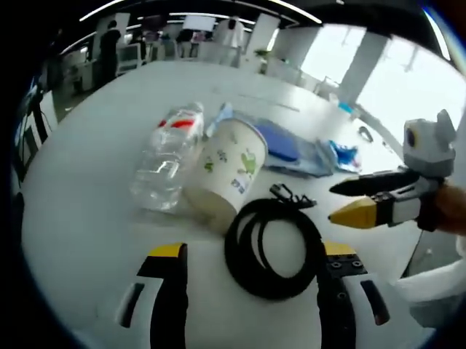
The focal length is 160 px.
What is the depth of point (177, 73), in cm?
46.5
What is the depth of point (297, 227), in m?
0.169
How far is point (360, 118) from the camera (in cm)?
190.9
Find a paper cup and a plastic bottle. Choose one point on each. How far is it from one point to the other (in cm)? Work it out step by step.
Paper cup: pixel (231, 158), depth ≈ 12.6 cm
Plastic bottle: pixel (169, 153), depth ≈ 12.6 cm
Difference in the image plane ≈ 5.8 cm
Depth difference = 12.6 - 12.6 = 0.0 cm
Distance = √(difference in the image plane² + depth difference²) = √(5.8² + 0.0²) = 5.8 cm
